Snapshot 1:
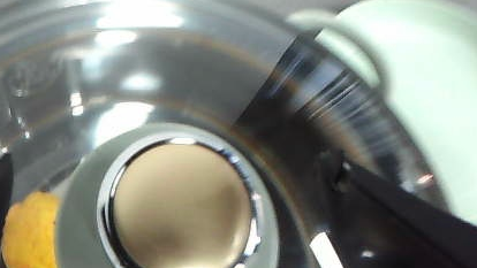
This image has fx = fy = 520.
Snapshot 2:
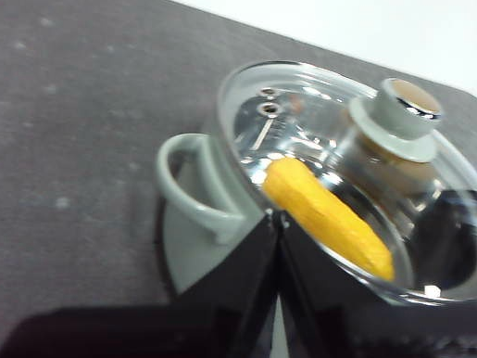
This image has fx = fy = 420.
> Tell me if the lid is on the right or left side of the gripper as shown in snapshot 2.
right
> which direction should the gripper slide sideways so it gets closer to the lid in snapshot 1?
left
